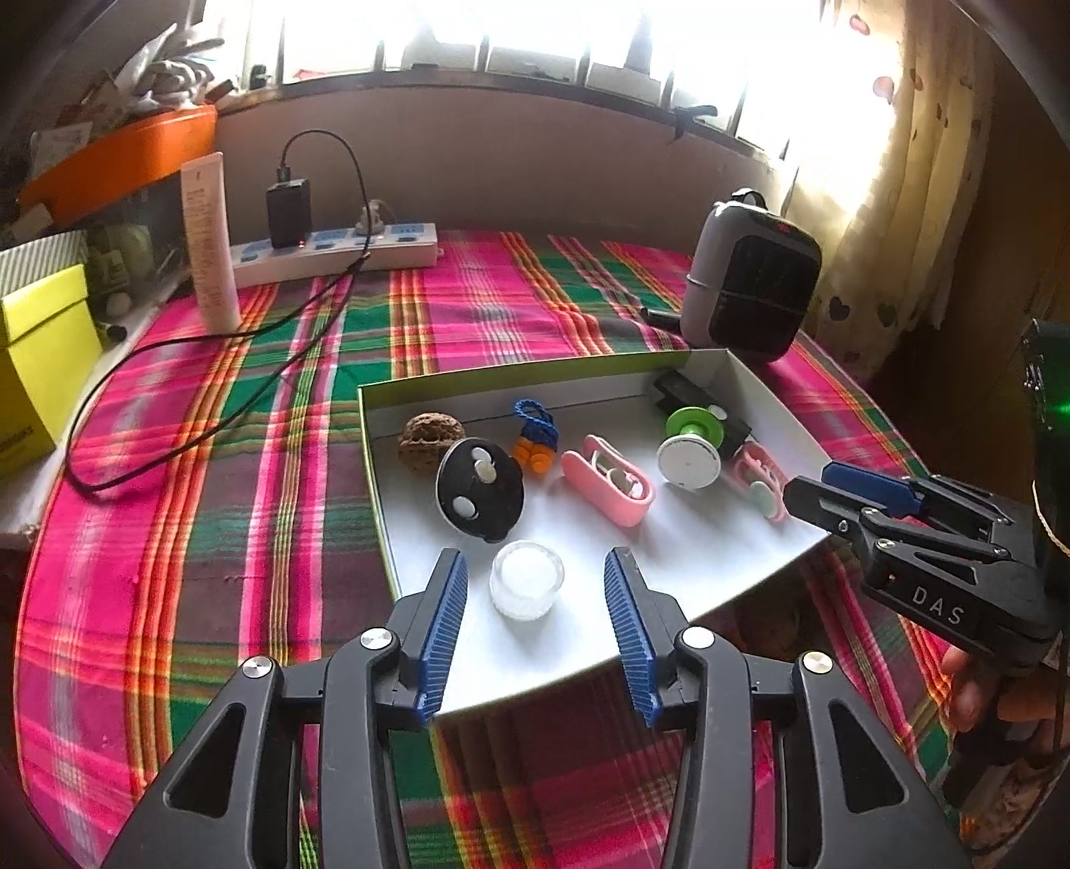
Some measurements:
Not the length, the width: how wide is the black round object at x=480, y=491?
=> 4.1 cm wide.
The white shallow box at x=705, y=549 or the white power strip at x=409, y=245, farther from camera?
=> The white power strip is more distant.
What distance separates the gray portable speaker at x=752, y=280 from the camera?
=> It's 26.7 cm away.
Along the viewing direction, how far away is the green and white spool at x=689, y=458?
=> Its depth is about 19.9 cm.
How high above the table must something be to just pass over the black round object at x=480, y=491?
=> It reaches 2.7 cm.
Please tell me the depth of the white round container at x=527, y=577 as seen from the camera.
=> Looks like 15.2 cm.
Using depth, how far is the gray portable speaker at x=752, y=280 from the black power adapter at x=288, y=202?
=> The distance is about 41.5 cm.
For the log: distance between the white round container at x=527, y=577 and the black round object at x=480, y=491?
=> Around 4.2 cm.
